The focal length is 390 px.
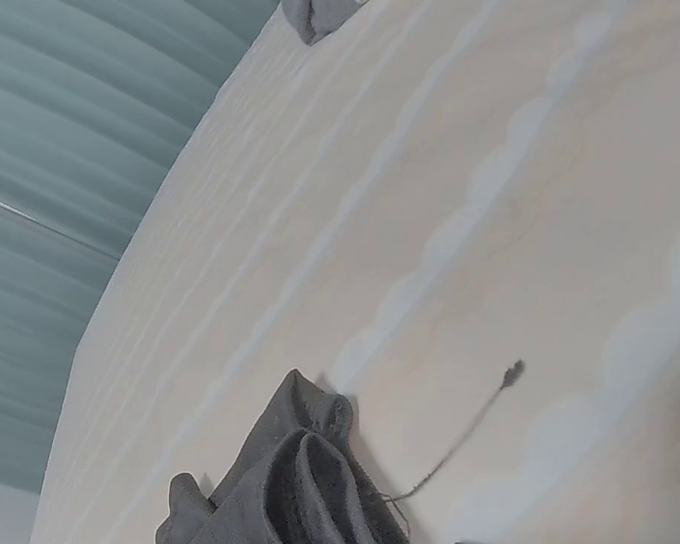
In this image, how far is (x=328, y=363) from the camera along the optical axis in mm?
154

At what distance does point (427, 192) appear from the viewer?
0.164 metres

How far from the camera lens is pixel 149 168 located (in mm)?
1392

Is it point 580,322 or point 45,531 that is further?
point 45,531

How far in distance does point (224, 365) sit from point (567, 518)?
194 millimetres

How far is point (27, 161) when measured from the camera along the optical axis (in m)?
1.166

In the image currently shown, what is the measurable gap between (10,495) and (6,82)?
7.067ft

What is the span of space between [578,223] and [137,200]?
1.579m

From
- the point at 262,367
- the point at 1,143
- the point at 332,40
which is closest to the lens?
the point at 262,367

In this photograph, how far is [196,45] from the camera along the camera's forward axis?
1.322 metres

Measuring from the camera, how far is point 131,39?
1.208 metres

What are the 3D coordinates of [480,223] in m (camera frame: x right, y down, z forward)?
(0.048, -0.018, 0.136)

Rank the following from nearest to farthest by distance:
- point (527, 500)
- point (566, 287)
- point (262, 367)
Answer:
point (527, 500), point (566, 287), point (262, 367)

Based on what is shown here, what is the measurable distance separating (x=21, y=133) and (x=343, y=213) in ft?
5.075

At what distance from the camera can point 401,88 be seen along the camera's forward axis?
228mm

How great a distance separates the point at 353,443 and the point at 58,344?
1.836 metres

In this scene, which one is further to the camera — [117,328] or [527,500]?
[117,328]

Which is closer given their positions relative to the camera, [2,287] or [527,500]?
[527,500]

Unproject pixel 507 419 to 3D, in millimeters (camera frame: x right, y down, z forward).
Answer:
(44, 36, 93)

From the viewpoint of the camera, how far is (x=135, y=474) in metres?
0.250

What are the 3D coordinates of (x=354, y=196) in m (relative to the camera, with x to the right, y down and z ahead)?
(0.008, -0.039, 0.207)

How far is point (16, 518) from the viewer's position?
1.377 meters

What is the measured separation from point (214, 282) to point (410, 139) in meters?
0.191
